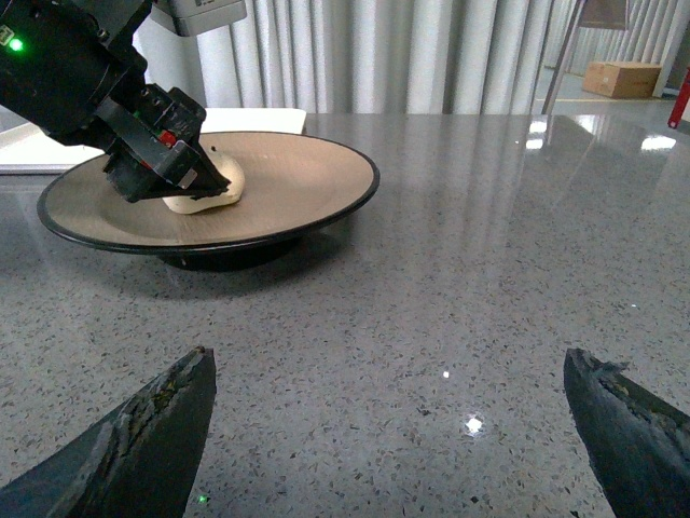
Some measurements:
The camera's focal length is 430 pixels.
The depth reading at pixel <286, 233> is 236 mm.
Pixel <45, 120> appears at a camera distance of 211 mm.
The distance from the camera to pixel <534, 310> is 247 mm.
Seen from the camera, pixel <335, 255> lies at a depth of 303 mm.
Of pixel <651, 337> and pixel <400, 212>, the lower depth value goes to pixel <651, 337>.
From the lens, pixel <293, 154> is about 377 mm away.
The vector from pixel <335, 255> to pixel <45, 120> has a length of 181 mm.
